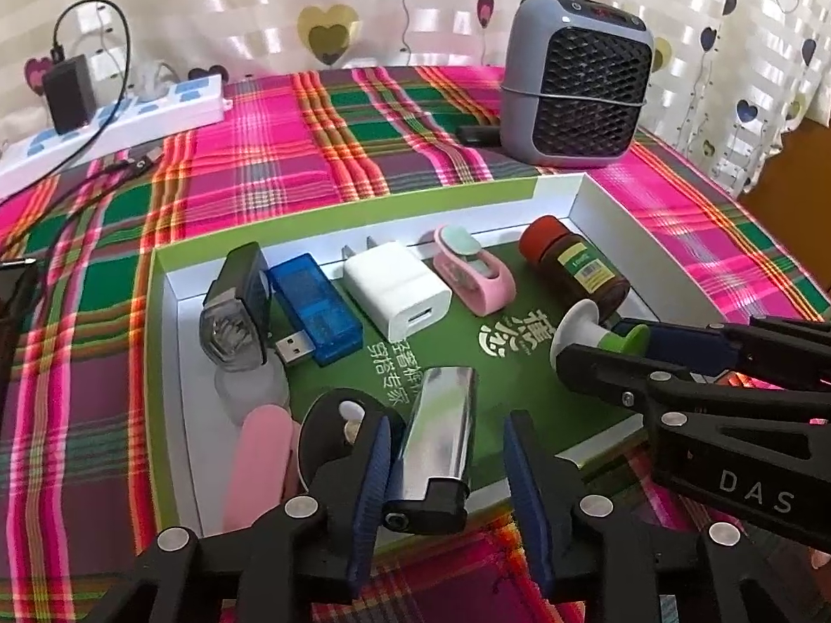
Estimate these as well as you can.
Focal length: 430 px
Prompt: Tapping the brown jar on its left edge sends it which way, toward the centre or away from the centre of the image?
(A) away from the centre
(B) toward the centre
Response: A

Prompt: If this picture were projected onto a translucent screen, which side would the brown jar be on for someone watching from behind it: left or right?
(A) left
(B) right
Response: A

